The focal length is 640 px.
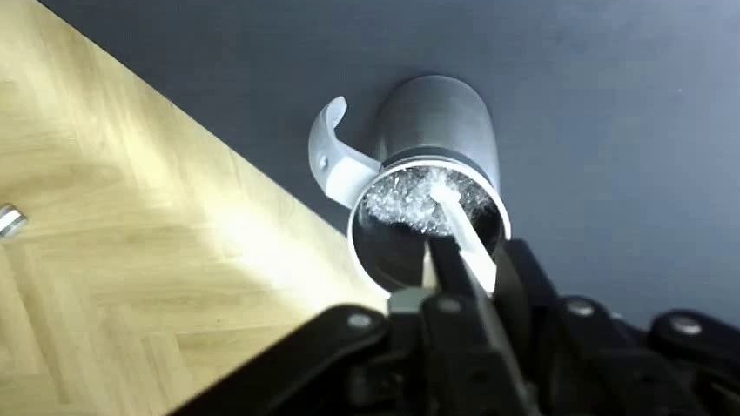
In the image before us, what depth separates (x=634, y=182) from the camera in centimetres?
54.7

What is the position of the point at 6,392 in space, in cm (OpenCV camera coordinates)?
(-95.4, 48.6, 166.8)

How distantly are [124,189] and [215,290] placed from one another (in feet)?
1.009

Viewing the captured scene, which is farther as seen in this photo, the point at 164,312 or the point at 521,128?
the point at 164,312

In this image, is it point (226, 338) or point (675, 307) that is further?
point (226, 338)

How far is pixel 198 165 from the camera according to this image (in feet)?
4.545

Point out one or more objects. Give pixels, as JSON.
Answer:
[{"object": "brush", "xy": [463, 227]}]

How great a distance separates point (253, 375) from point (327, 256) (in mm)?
1331

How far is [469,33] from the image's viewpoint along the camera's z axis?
51.7cm

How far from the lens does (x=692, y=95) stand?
0.516 meters

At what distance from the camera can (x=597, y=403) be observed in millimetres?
101

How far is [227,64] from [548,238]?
321 mm

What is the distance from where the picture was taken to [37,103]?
1372mm

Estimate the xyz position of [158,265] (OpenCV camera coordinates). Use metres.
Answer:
(-0.491, 0.135, 1.482)

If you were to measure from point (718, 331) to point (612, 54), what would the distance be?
1.432ft

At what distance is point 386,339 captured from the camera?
121 millimetres

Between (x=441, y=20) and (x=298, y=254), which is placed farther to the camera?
(x=298, y=254)

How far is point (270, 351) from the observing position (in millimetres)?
110
